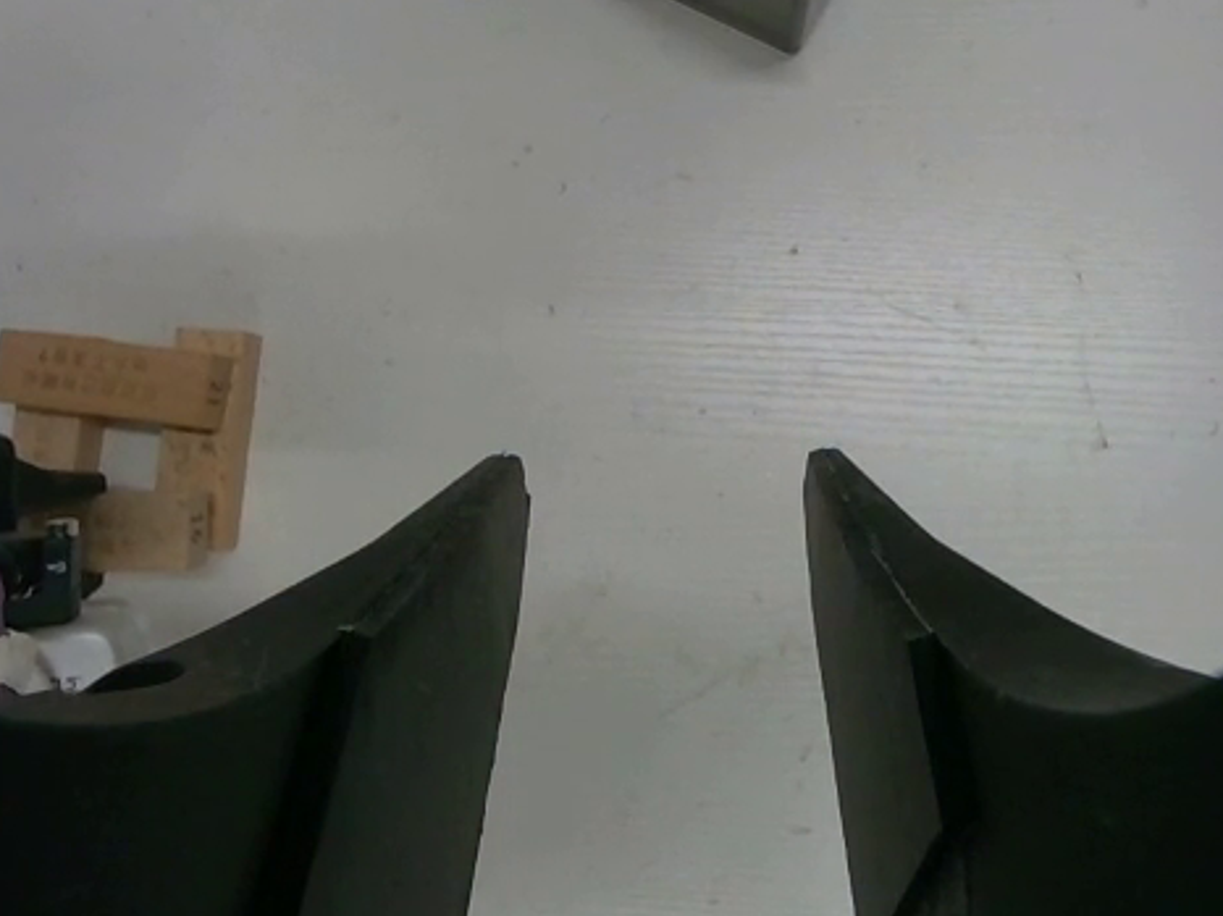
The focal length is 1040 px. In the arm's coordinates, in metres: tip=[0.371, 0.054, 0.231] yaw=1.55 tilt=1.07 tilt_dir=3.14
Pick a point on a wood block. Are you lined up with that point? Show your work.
Wood block: at (45, 371)
Spot straight below the gripper: (709, 513)
Gap right in the picture ≈ -0.216 m
Gap up in the picture ≈ 0.048 m
Picture right, in the arm's axes = (cos(yaw), sin(yaw)) = (cos(1.55), sin(1.55)) = (0.021, 1.000)
Picture up, in the arm's axes = (-sin(yaw), cos(yaw)) = (-1.000, 0.021)
Move = gap right * picture right + gap up * picture up = -0.216 * (0.021, 1.000) + 0.048 * (-1.000, 0.021) = (-0.053, -0.215) m
Goal = tip + move = (0.371, 0.054) + (-0.053, -0.215) = (0.318, -0.161) m
Length of the move = sqrt((-0.053)^2 + (-0.215)^2) = 0.221 m
Lined up (within 0.02 m)? 0.221 >= 0.02, so no
